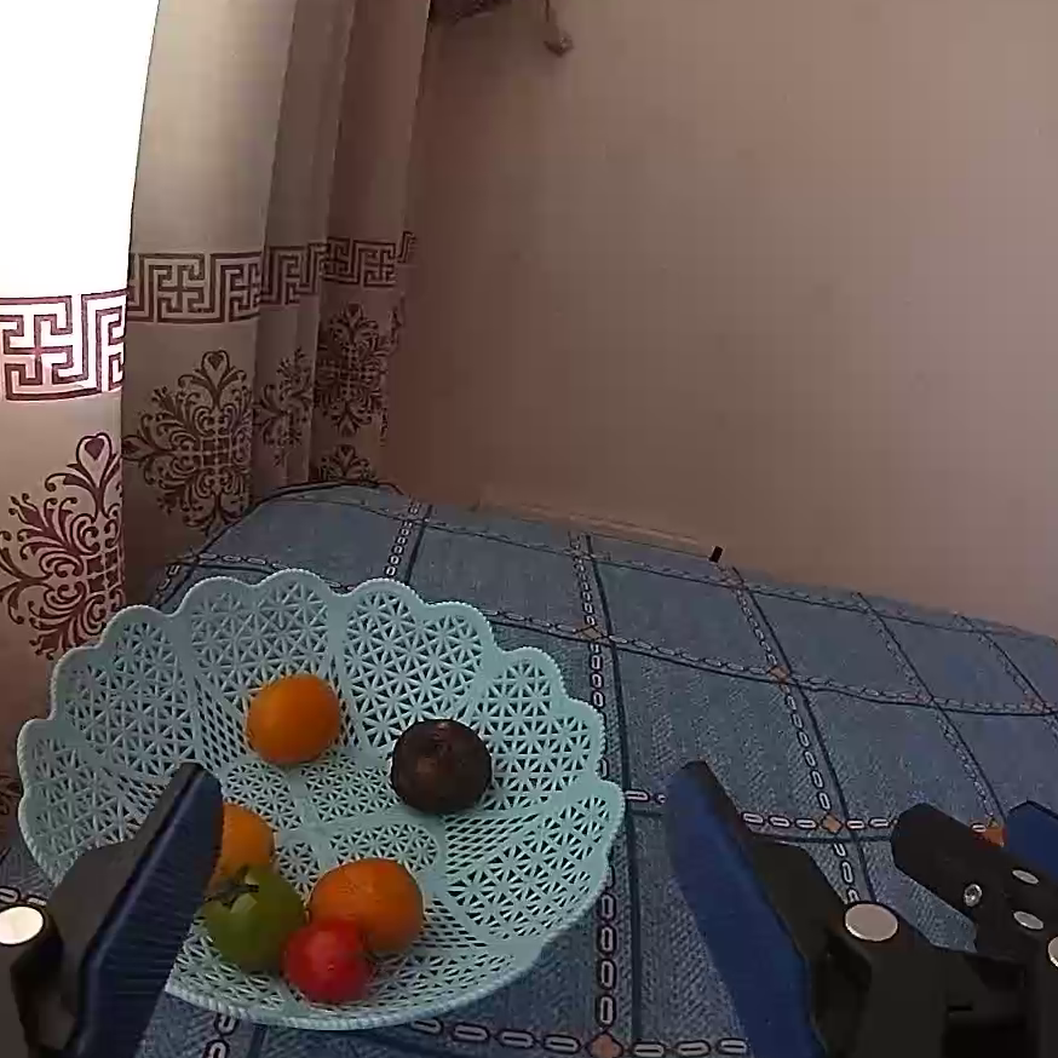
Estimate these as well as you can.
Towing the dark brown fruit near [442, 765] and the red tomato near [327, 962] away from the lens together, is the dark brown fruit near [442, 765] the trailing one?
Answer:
no
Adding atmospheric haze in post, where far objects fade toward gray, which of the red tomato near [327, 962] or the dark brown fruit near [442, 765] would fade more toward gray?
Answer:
the dark brown fruit
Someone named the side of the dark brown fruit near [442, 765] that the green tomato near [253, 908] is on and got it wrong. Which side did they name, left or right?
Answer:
right
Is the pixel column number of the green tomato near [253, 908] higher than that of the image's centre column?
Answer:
no
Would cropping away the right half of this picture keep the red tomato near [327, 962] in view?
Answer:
yes
